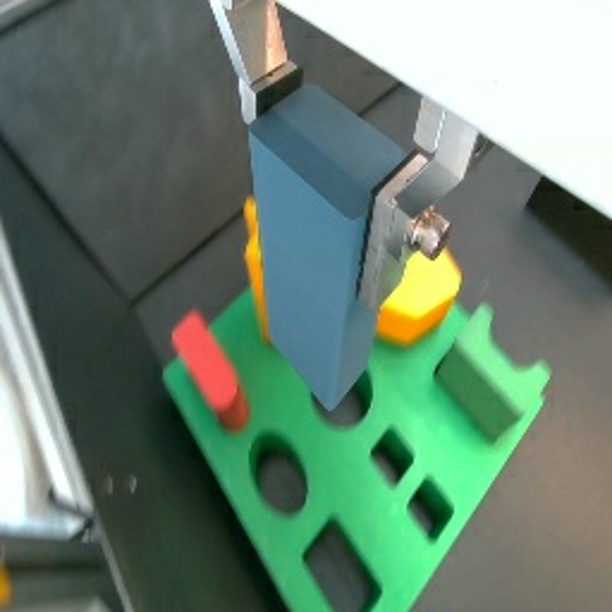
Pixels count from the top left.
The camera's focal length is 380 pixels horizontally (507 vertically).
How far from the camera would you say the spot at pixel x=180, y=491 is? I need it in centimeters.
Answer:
Roughly 27.9 cm.
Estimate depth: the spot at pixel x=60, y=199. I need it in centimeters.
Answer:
Roughly 36.3 cm.
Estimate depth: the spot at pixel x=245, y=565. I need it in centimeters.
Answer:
Roughly 29.4 cm.
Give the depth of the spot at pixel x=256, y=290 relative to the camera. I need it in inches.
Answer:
Roughly 10.8 in.
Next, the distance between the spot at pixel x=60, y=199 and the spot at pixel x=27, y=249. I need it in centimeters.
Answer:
Roughly 9.7 cm.
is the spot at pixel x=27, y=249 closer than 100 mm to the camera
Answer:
Nope.
